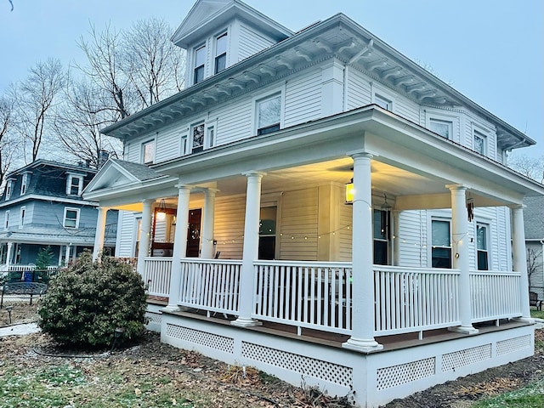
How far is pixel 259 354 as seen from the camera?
624cm

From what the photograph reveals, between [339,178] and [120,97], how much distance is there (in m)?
20.0

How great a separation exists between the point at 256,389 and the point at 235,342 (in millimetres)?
1148

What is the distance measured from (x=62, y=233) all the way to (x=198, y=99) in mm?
17115

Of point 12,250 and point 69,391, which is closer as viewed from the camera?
point 69,391

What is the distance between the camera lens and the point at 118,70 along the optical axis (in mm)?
24547

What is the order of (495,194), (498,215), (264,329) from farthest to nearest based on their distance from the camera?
(498,215) > (495,194) > (264,329)

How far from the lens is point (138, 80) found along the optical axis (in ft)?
82.0

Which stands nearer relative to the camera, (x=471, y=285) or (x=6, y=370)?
(x=6, y=370)

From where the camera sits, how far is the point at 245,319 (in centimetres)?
659

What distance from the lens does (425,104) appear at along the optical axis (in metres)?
11.0

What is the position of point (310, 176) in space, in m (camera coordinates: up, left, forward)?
(0.54, -0.76, 8.01)

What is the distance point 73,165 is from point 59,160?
4.77m

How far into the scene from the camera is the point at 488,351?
7.17 meters

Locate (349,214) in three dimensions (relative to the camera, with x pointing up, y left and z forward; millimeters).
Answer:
(-241, -1766, 9273)

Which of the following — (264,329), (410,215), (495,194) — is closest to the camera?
(264,329)

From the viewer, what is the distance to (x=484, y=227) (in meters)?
13.3

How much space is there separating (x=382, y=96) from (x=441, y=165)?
333 centimetres

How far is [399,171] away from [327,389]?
3.79m

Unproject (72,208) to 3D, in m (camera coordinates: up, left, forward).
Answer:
(-0.29, 12.34, 25.28)

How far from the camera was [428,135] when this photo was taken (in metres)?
5.90

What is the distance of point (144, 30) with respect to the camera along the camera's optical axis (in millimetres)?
25109

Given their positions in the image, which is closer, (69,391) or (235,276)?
(69,391)
